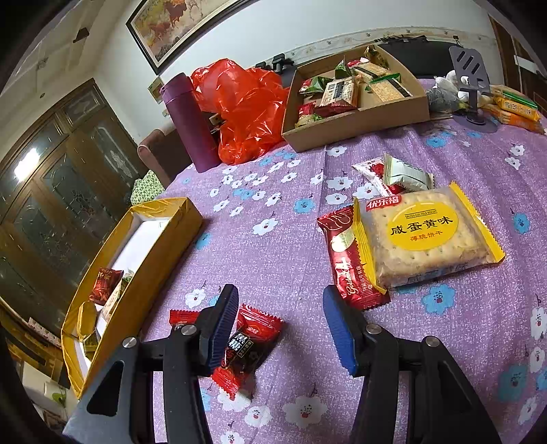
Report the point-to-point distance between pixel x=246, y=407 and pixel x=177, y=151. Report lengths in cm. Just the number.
149.4
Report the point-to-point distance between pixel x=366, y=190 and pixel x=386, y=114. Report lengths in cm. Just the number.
10.9
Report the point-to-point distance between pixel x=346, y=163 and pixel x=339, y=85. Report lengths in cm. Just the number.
17.7
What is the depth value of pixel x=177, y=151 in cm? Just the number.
124.5
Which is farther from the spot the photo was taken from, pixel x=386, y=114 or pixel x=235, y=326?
pixel x=386, y=114
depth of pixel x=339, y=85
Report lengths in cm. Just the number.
27.6
